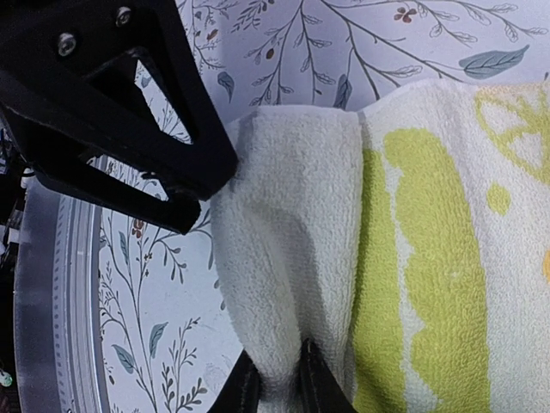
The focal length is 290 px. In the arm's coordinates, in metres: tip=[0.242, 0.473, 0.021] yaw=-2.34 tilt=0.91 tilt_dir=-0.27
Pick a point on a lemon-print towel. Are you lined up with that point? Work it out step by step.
Lemon-print towel: at (401, 249)
Going straight down, the gripper lands at: (280, 354)
Gap right in the image ≈ 0.044 m
Gap up in the image ≈ 0.033 m
Image right, in the arm's axes = (cos(yaw), sin(yaw)) = (cos(-2.34), sin(-2.34)) = (-0.696, -0.718)
Image up, in the arm's axes = (-sin(yaw), cos(yaw)) = (0.718, -0.696)
Move = gap right * image right + gap up * image up = 0.044 * (-0.696, -0.718) + 0.033 * (0.718, -0.696) = (-0.007, -0.055) m
Goal = tip + move = (0.242, 0.473) + (-0.007, -0.055) = (0.235, 0.418) m
Distance to move = sqrt((-0.007)^2 + (-0.055)^2) = 0.055 m
Lined up (within 0.02 m)? 0.055 >= 0.02, so no
